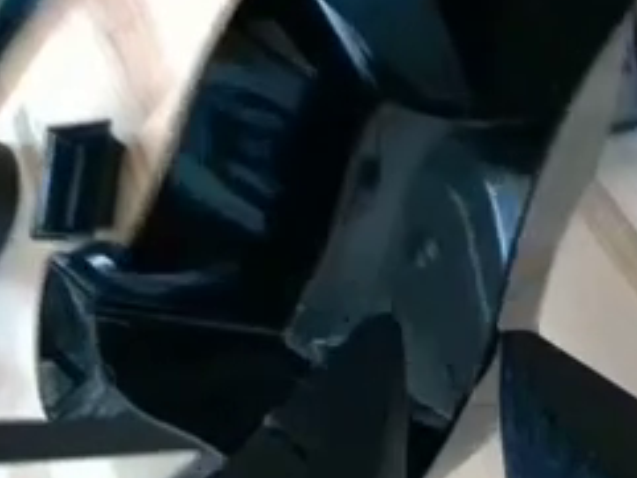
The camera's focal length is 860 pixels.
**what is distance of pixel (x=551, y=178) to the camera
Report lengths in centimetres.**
13.1 centimetres

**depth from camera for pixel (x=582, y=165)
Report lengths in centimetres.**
13.8 centimetres

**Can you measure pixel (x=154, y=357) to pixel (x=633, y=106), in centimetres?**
16.4 centimetres

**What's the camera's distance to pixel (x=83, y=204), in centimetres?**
44.3 centimetres

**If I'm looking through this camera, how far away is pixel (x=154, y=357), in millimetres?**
158 millimetres

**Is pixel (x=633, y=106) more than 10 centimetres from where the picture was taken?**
Yep

